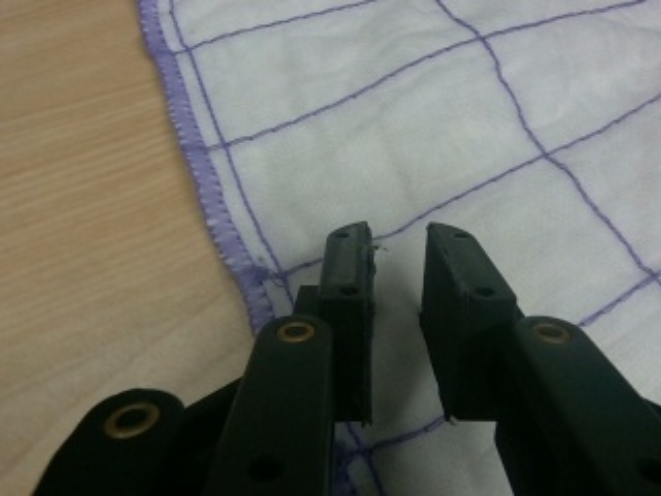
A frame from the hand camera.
Operator: Is point (354, 209) at a shallower depth than point (474, 410)?
Robot: no
Operator: Please compute the straight-line distance between point (595, 147) and point (354, 209). Answer in inches.
Robot: Approximately 3.1 inches.
Operator: Say the depth of point (614, 193). Answer in inches.
Robot: The camera is 5.0 inches from point (614, 193).
Operator: Depth reading at point (73, 300)? Answer in inches.
Robot: Its depth is about 4.5 inches.
Operator: Please estimate how far point (160, 364) lies from point (73, 300). Answer in inches.
Robot: Roughly 1.1 inches in a straight line.
Operator: Checking: how far is point (389, 271) from my camera right now? Answer in inches.
Robot: The depth is 4.0 inches.
